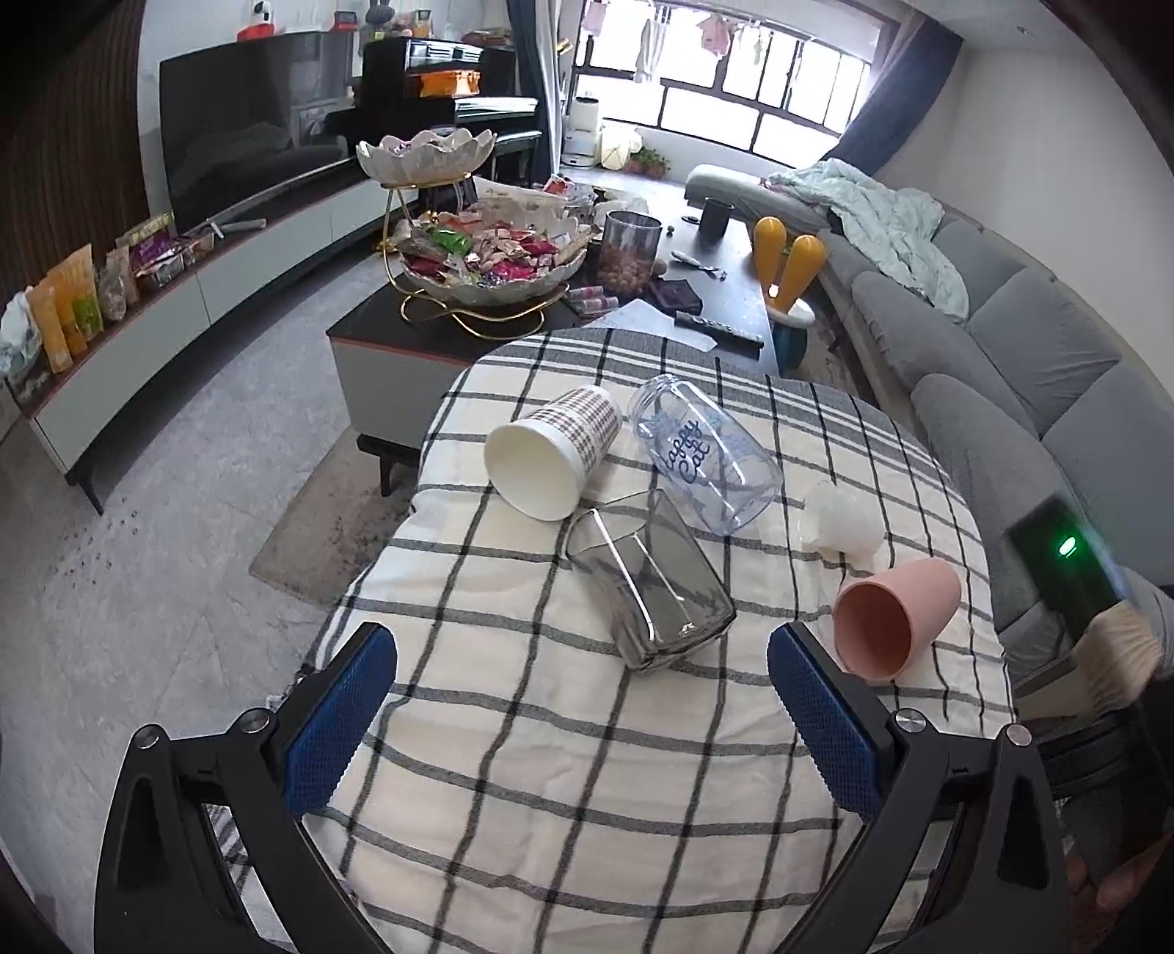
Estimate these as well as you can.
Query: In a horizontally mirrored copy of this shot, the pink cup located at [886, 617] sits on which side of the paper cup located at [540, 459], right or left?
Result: left
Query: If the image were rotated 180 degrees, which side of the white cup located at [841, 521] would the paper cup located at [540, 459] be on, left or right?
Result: right
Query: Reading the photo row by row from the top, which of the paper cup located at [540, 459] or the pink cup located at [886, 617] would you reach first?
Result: the paper cup
